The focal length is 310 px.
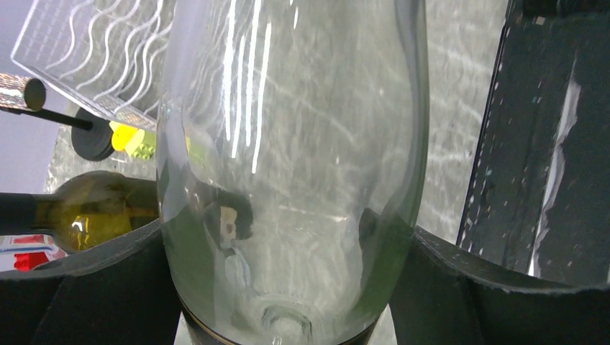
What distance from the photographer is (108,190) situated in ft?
0.791

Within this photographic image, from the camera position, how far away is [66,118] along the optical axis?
0.494 m

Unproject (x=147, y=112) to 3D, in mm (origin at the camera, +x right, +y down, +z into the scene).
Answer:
(-245, -97, 484)

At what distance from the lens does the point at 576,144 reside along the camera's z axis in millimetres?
287

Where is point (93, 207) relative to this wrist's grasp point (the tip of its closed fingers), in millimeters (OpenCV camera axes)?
(-153, 7, 82)

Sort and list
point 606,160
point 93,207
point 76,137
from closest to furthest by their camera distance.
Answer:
1. point 93,207
2. point 606,160
3. point 76,137

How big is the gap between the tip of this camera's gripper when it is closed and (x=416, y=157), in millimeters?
224

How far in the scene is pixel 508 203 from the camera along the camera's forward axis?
0.994ft

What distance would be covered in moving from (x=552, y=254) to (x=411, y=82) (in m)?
0.212

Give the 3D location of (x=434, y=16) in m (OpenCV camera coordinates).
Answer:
(0.151, -0.182, 0.355)

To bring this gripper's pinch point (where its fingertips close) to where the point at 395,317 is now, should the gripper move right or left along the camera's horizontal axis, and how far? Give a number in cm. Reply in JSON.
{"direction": "right", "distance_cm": 4.2}

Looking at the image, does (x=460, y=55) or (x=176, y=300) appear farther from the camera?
(x=460, y=55)

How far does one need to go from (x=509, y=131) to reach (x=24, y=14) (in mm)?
744

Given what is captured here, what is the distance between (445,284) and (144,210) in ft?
0.811

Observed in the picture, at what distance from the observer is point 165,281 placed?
0.339ft

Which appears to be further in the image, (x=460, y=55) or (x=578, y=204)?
(x=460, y=55)

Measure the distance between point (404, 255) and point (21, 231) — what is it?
9.58 inches

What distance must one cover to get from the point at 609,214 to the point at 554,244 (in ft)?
0.165

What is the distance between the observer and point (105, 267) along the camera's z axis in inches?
2.85

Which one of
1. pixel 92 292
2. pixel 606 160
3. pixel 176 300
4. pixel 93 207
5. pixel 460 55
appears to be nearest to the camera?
pixel 92 292

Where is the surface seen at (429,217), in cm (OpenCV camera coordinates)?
(13.4, 4.6, 33.0)

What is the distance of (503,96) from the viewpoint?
317 millimetres

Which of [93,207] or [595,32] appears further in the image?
[595,32]

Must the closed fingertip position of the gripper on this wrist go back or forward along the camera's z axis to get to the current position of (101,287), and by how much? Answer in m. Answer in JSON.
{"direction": "back", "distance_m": 0.079}

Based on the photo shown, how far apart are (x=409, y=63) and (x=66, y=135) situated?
617 mm

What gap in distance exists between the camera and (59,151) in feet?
1.915

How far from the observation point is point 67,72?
423 mm
